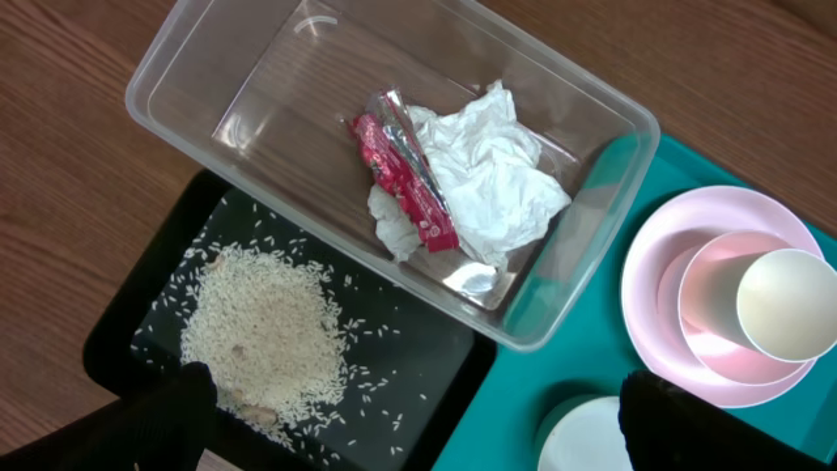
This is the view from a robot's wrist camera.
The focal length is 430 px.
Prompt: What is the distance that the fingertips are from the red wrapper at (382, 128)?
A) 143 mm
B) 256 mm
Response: B)

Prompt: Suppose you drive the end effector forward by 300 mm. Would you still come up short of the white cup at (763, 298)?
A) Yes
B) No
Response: B)

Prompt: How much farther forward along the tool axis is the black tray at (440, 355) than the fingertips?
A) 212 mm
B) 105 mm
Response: A)

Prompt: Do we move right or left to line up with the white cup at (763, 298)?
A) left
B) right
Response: B)

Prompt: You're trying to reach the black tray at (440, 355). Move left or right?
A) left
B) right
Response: B)

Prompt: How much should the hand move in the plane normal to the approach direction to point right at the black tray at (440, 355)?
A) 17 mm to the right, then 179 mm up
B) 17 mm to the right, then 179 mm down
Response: B)

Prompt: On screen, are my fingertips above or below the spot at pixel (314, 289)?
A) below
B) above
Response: A)

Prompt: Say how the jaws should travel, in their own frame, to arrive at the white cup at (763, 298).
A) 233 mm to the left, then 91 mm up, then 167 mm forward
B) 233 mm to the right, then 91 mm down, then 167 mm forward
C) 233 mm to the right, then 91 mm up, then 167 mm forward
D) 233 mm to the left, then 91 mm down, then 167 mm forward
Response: B)

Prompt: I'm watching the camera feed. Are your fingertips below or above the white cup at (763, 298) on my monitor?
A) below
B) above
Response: A)

